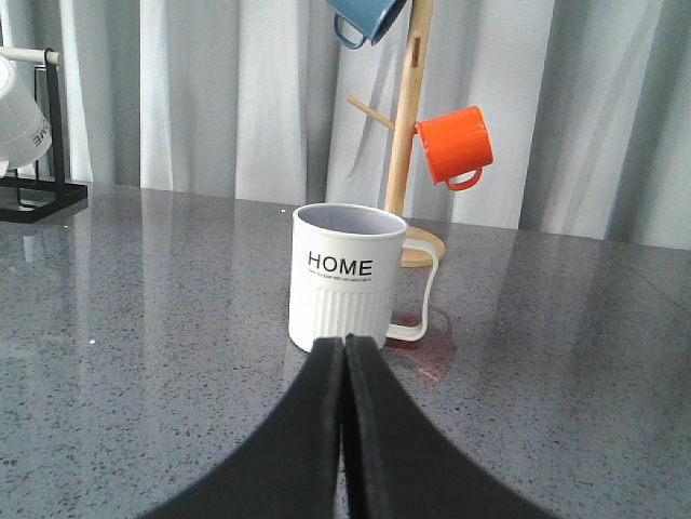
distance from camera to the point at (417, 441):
74 mm
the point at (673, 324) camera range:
506 mm
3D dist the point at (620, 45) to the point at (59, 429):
720 mm
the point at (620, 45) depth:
671 mm
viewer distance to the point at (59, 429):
290 mm
